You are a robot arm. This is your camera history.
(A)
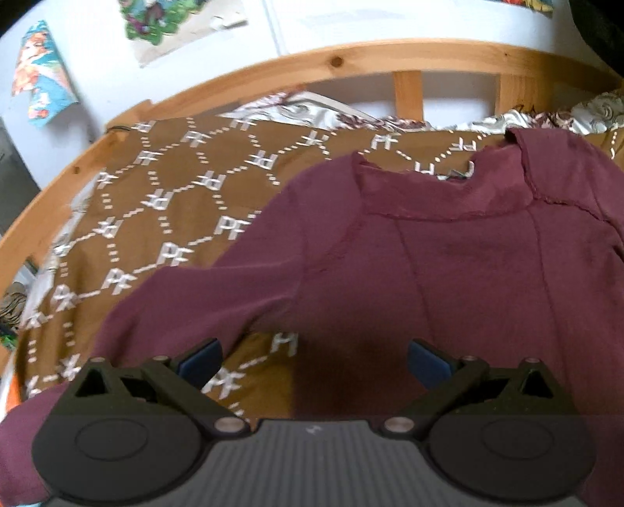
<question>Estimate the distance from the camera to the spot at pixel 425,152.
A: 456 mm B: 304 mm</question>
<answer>B: 304 mm</answer>
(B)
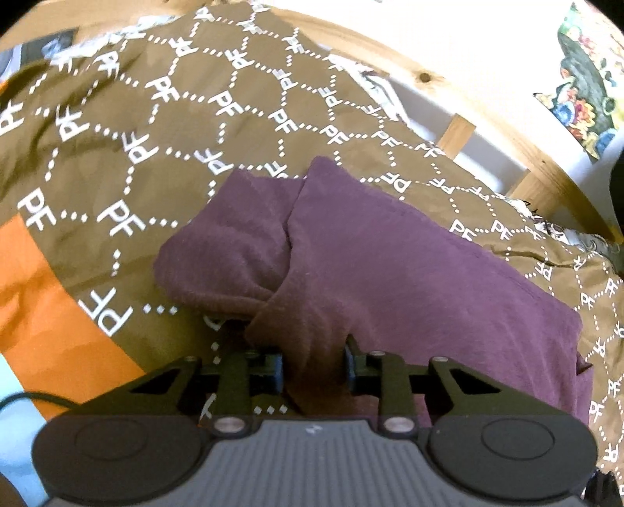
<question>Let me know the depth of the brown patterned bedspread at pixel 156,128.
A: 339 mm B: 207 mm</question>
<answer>B: 207 mm</answer>
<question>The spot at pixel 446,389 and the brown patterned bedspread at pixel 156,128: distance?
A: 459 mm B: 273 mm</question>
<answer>B: 273 mm</answer>
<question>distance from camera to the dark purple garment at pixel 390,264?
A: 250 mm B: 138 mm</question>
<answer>A: 250 mm</answer>
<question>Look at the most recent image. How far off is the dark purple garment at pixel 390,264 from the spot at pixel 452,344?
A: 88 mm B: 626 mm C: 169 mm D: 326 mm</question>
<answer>A: 88 mm</answer>
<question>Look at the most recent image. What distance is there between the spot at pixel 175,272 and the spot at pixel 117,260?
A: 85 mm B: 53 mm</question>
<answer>B: 53 mm</answer>
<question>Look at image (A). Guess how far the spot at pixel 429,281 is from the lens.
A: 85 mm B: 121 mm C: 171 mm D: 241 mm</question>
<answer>D: 241 mm</answer>
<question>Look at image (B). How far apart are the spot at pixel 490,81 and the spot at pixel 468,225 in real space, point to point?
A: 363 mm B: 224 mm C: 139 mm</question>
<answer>A: 363 mm</answer>
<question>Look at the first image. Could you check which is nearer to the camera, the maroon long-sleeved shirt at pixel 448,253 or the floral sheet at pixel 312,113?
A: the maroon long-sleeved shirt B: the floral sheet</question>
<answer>A: the maroon long-sleeved shirt</answer>
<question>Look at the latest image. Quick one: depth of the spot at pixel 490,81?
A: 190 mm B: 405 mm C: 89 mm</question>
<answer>B: 405 mm</answer>
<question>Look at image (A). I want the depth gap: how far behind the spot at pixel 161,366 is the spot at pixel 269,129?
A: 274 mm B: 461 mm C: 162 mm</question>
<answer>A: 274 mm</answer>
